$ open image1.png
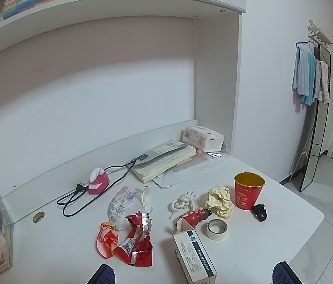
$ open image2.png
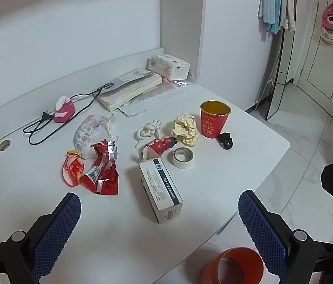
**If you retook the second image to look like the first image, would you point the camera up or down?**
up

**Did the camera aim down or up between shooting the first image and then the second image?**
down

